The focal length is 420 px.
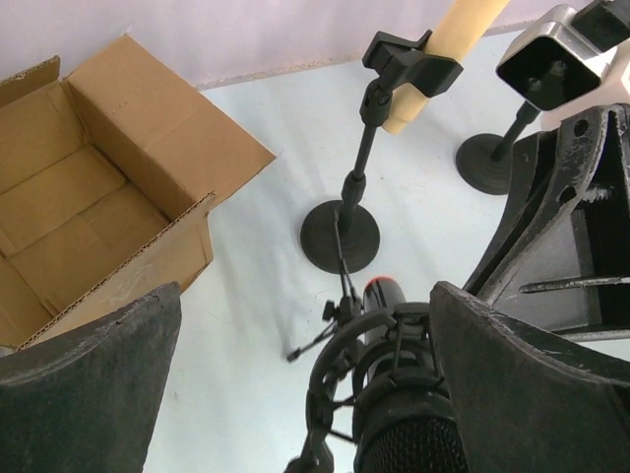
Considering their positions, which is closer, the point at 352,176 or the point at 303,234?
the point at 352,176

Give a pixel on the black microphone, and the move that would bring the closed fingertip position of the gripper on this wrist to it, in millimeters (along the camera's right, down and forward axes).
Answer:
(407, 414), offset (38, 46, 7)

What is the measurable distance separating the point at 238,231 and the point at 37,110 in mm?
297

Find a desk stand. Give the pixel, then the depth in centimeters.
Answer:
(344, 233), 57.3 centimeters

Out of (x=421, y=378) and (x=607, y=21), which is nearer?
(x=421, y=378)

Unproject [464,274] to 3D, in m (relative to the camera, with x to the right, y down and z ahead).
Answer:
(0.205, 0.052, 0.584)

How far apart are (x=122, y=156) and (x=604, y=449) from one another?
596 mm

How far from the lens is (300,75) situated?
0.733 m

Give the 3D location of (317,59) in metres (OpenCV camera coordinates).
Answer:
(0.004, -0.321, 0.768)

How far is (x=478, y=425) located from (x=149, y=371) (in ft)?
0.294

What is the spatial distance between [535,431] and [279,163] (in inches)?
23.33

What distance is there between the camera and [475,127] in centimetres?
70.5

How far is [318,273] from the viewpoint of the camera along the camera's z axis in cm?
57.0

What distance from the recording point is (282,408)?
49.1 cm

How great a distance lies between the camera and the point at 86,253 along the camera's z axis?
21.66 inches

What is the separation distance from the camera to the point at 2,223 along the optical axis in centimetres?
55.8

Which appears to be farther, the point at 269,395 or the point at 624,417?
the point at 269,395

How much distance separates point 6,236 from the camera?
21.61 inches

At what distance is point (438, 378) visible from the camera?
169 mm
